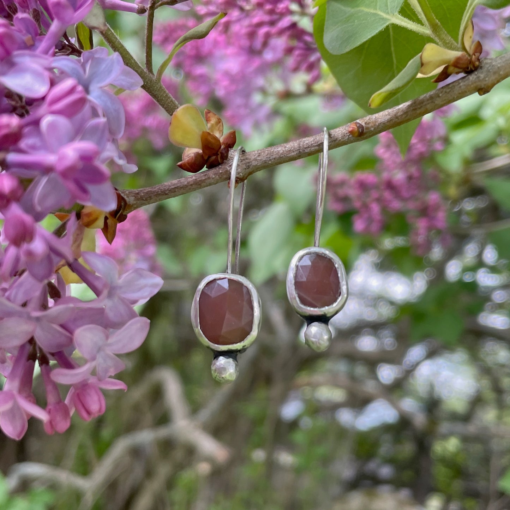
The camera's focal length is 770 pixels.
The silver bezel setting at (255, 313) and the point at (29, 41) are 5 centimeters apart.
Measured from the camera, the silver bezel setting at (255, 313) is 12 centimeters away.
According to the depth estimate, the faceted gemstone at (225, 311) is 12 centimeters from the camera.
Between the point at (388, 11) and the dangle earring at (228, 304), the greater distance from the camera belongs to the point at (388, 11).
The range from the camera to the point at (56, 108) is 10 centimeters.
